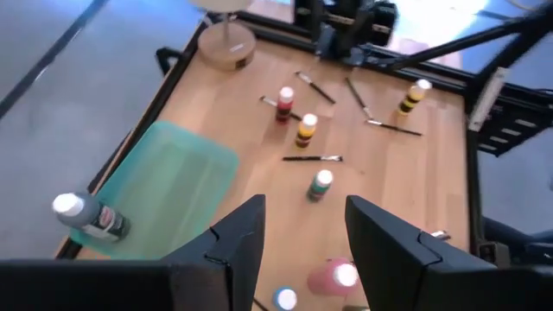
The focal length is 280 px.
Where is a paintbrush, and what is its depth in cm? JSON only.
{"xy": [302, 76], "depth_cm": 72.2}
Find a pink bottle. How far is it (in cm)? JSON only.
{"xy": [333, 280], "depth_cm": 37.6}
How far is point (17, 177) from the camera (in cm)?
135.0
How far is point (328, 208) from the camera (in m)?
0.571
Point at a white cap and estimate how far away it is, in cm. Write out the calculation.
Location: (67, 204)
Endpoints: (64, 215), (71, 193)
Span in pixels = sqrt((71 - 64)**2 + (215 - 193)**2) = 23 px
True span ~ 3.0 cm
Distance = focal length * true span / span in pixels = 280 * 3.0 / 23 = 36.5 cm
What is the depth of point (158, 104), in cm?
62.8
